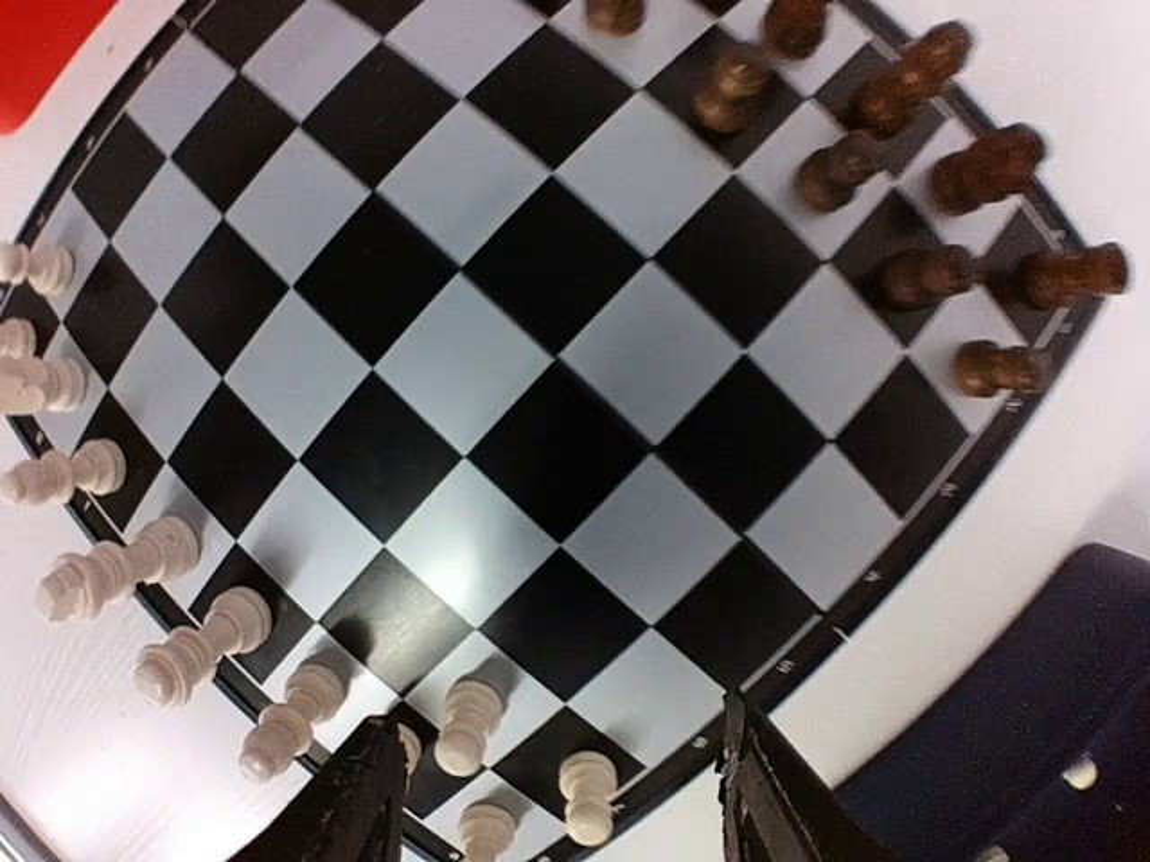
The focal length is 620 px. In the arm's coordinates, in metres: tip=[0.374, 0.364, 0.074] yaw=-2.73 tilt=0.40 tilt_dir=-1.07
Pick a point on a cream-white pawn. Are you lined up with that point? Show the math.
Cream-white pawn: pixel (173, 665)
Spot straight below the gripper: (567, 624)
Error right in the image ~ -0.085 m
Error up in the image ~ 0.001 m
Image right, in the arm's axes = (cos(yaw), sin(yaw)) = (cos(-2.73), sin(-2.73)) = (-0.916, -0.400)
Image up, in the arm's axes = (-sin(yaw), cos(yaw)) = (0.400, -0.916)
Move = error right * image right + error up * image up = -0.085 * (-0.916, -0.400) + 0.001 * (0.400, -0.916) = (0.078, 0.033) m
Target = tip + move = (0.374, 0.364) + (0.078, 0.033) = (0.452, 0.397) m
Length of the move = sqrt(0.078**2 + 0.033**2) = 0.085 m
Lined up (within 0.02 m)? 0.085 >= 0.02, so no
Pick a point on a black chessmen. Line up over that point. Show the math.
Black chessmen: pixel (829, 180)
Spot straight below the gripper: (567, 624)
Error right in the image ~ 0.063 m
Error up in the image ~ 0.108 m
Image right, in the arm's axes = (cos(yaw), sin(yaw)) = (cos(-2.73), sin(-2.73)) = (-0.916, -0.400)
Image up, in the arm's axes = (-sin(yaw), cos(yaw)) = (0.400, -0.916)
Move = error right * image right + error up * image up = 0.063 * (-0.916, -0.400) + 0.108 * (0.400, -0.916) = (-0.015, -0.124) m
Target = tip + move = (0.374, 0.364) + (-0.015, -0.124) = (0.359, 0.240) m
Length of the move = sqrt((-0.015)**2 + (-0.124)**2) = 0.125 m
Already lined up (within 0.02 m)? 0.125 >= 0.02, so no
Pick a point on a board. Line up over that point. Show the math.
Board: pixel (496, 367)
Spot straight below the gripper: (567, 624)
Error right in the image ~ -0.016 m
Error up in the image ~ 0.064 m
Image right, in the arm's axes = (cos(yaw), sin(yaw)) = (cos(-2.73), sin(-2.73)) = (-0.916, -0.400)
Image up, in the arm's axes = (-sin(yaw), cos(yaw)) = (0.400, -0.916)
Move = error right * image right + error up * image up = -0.016 * (-0.916, -0.400) + 0.064 * (0.400, -0.916) = (0.040, -0.052) m
Target = tip + move = (0.374, 0.364) + (0.040, -0.052) = (0.414, 0.312) m
Length of the move = sqrt(0.040**2 + (-0.052)**2) = 0.066 m
Already lined up (within 0.02 m)? 0.066 >= 0.02, so no
